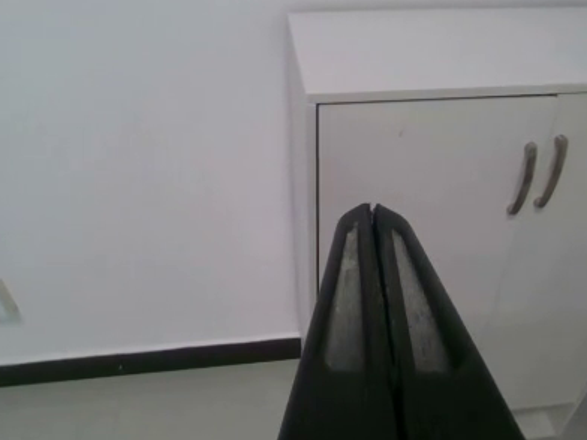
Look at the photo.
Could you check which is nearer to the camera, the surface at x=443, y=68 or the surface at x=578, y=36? The surface at x=443, y=68
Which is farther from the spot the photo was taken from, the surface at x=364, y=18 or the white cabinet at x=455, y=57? The surface at x=364, y=18
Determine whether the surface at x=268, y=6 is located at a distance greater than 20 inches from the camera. Yes
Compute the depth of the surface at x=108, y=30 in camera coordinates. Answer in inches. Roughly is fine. About 27 inches
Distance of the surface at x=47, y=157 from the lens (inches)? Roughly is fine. About 31 inches
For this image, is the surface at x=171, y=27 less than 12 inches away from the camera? No
